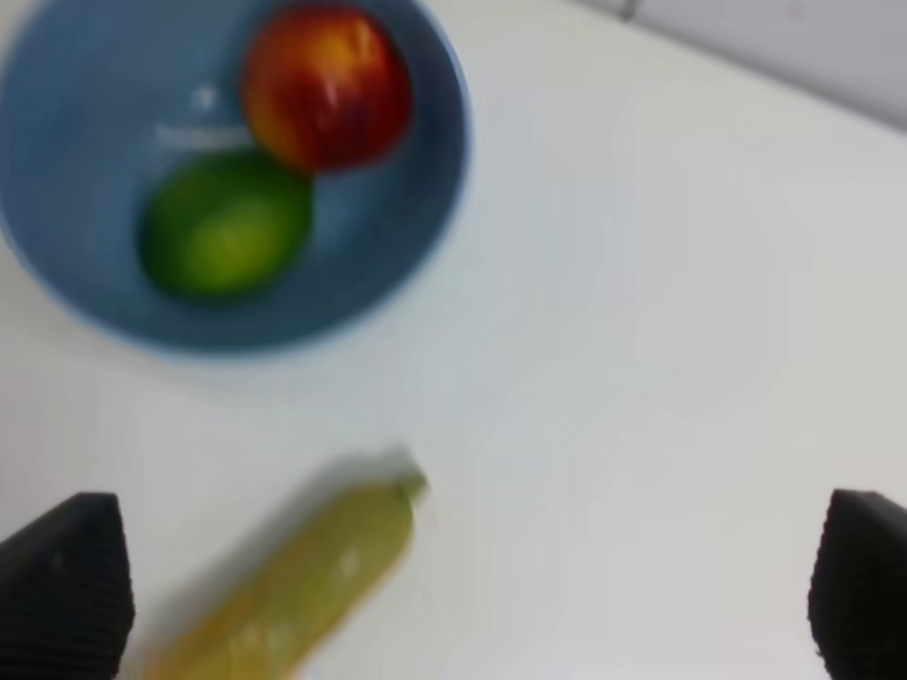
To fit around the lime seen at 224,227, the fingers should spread 78 millimeters.
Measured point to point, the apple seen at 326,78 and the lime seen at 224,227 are 80 millimeters apart.
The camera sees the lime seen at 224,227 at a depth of 391 millimeters.
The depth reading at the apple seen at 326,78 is 379 millimeters.
